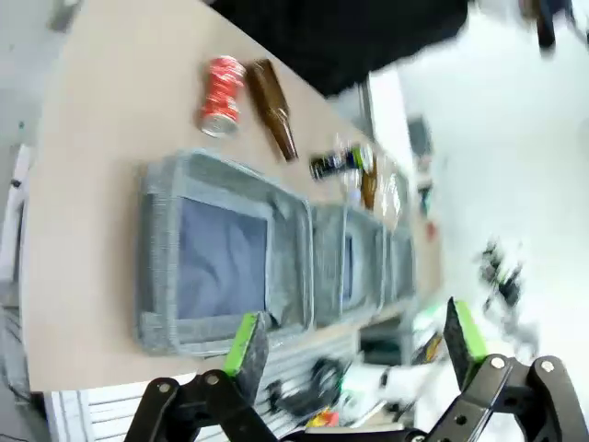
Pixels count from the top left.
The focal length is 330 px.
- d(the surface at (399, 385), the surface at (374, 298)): 35.9 cm.
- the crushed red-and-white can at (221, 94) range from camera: 46.1 cm.
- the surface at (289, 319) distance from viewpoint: 54.0 cm.
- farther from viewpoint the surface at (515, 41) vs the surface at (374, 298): The surface at (515, 41).
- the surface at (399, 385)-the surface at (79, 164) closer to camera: The surface at (79, 164).
